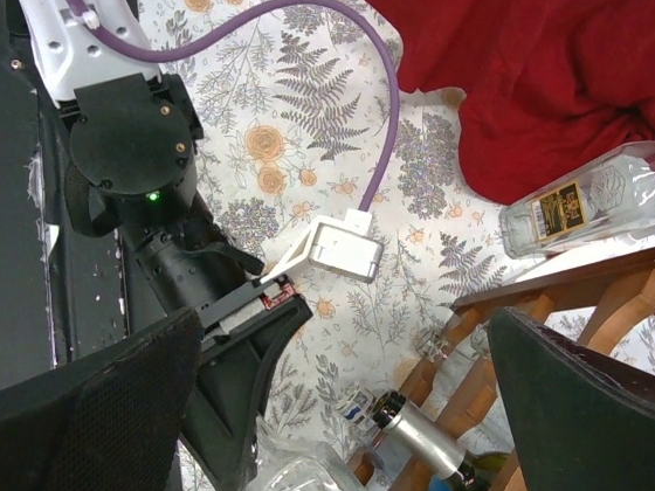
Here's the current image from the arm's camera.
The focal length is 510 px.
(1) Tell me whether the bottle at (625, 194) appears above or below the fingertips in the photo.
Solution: Above
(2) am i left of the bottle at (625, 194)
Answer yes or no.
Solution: Yes
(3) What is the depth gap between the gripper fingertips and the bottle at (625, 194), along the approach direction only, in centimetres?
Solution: 23.1
